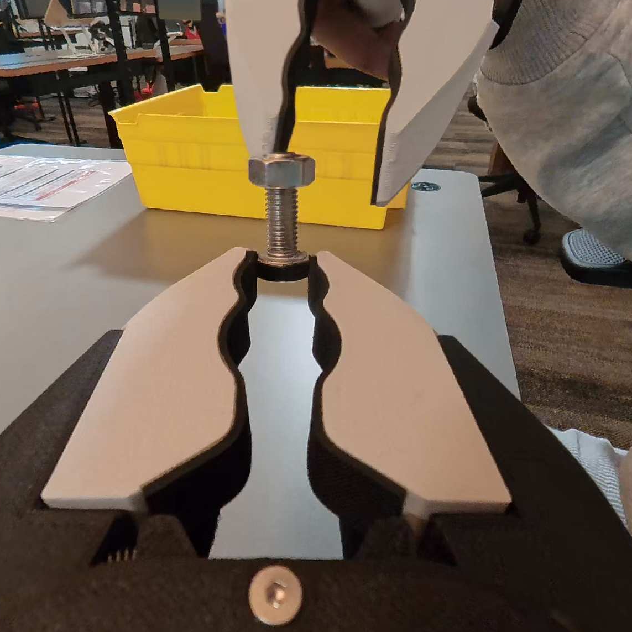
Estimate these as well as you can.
Would you say the yellow bin at column 201, row 163 or the steel bolt at column 280, row 220 is farther from the camera?
Answer: I think the yellow bin.
So how far away from us is the sleeved paper sheet at column 0, row 186 in this picture, in meters?
Answer: 0.540 metres, roughly.
Estimate the distance that separates the sleeved paper sheet at column 0, row 186 and the steel bolt at column 280, row 220. I need it in meters.
Answer: Looks like 0.597 metres.
what depth is the hex nut at column 281, row 170 at
I need it in meters.
Answer: The camera is 0.119 metres from the hex nut at column 281, row 170.
is the camera less than 0.082 metres away from point column 502, row 614
Yes or no?
Answer: yes
Is the camera closer to point column 29, row 563 than to point column 39, row 146? Yes or no?
Answer: yes
please estimate depth for point column 299, row 104
I need it in meters.
Answer: 0.558 metres from the camera.
